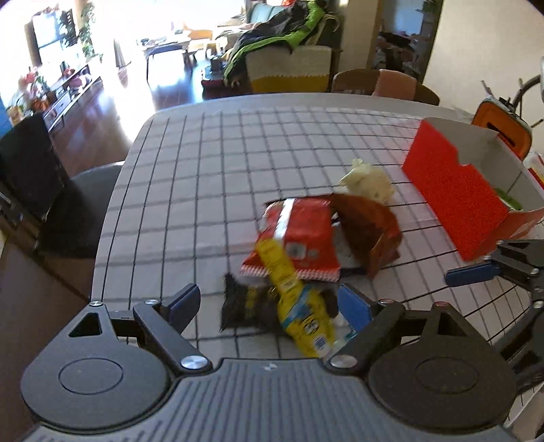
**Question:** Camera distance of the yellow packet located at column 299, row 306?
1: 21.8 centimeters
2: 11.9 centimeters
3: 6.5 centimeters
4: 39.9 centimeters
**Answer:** 1

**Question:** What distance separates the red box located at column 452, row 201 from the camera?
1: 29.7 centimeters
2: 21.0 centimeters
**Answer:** 1

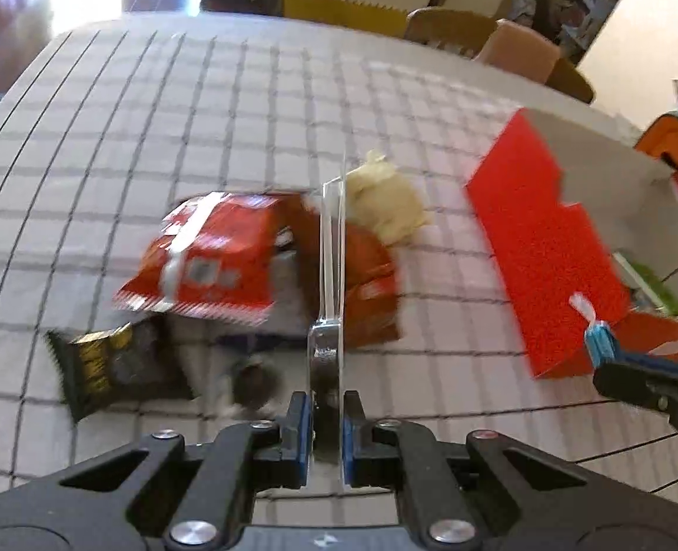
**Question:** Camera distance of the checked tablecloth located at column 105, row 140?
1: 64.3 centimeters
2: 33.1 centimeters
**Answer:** 2

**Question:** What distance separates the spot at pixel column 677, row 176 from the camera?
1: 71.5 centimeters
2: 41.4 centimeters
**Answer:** 2

